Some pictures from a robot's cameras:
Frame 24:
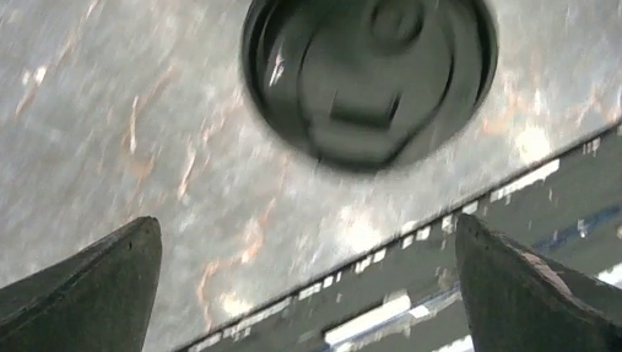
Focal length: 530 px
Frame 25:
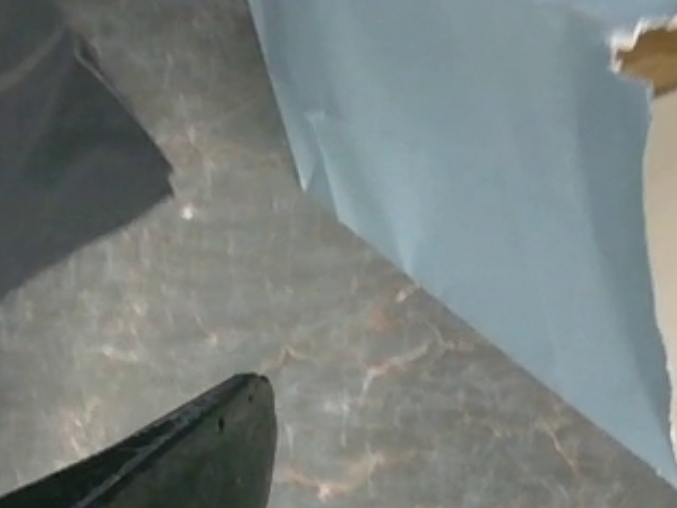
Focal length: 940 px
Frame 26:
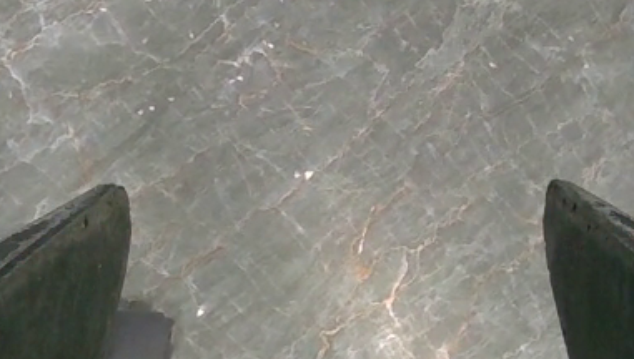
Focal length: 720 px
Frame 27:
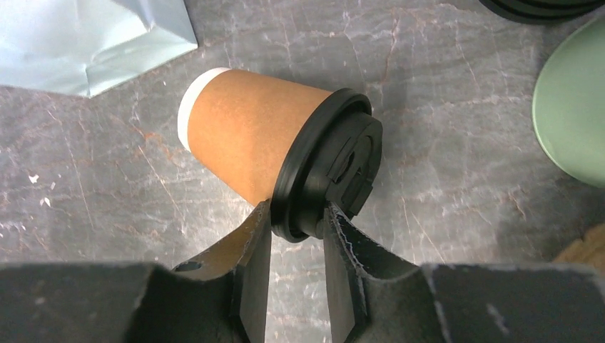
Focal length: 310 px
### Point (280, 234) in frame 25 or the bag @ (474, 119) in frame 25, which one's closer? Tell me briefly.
The nearer one is the bag @ (474, 119) in frame 25.

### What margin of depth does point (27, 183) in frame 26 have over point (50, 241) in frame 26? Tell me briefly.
Point (27, 183) in frame 26 sits 33.2 centimeters further back.

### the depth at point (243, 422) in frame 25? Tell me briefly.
I'd say 13.5 centimeters.

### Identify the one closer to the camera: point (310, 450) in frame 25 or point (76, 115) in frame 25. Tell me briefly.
The nearer one is point (76, 115) in frame 25.

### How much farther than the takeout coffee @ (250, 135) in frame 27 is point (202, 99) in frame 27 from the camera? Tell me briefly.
My estimate is 2.4 centimeters.

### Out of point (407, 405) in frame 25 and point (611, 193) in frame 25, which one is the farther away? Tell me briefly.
Point (407, 405) in frame 25, I'd say.

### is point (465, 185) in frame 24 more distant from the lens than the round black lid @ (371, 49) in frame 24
yes

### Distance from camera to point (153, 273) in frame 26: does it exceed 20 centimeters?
yes

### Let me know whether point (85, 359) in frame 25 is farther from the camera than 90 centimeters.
no

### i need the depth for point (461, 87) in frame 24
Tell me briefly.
Somewhere near 17.5 centimeters.

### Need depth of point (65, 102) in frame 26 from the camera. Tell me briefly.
It's 45.3 centimeters away.

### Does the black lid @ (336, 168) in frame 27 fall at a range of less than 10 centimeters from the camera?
no

